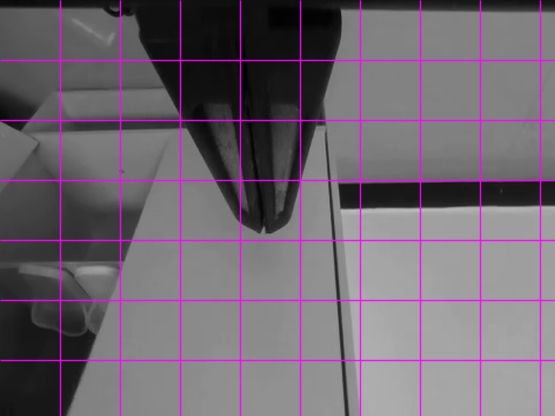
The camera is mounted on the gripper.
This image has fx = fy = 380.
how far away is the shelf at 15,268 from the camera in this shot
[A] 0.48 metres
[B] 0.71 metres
A
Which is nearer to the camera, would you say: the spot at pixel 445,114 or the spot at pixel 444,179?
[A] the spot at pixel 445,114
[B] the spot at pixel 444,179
A
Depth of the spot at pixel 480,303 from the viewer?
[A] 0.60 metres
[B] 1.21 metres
A
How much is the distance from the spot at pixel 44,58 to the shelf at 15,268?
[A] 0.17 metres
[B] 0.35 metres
B
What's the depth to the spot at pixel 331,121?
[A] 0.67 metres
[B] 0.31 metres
A
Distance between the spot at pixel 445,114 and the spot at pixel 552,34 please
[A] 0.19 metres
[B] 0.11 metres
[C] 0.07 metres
A
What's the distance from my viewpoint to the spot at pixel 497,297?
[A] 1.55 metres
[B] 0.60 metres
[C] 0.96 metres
B
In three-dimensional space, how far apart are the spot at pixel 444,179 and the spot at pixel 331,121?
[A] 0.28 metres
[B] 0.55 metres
A
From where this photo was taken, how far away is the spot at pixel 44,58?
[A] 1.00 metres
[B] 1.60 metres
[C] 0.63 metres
C
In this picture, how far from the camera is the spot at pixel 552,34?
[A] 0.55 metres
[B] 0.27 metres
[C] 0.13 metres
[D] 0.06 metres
A
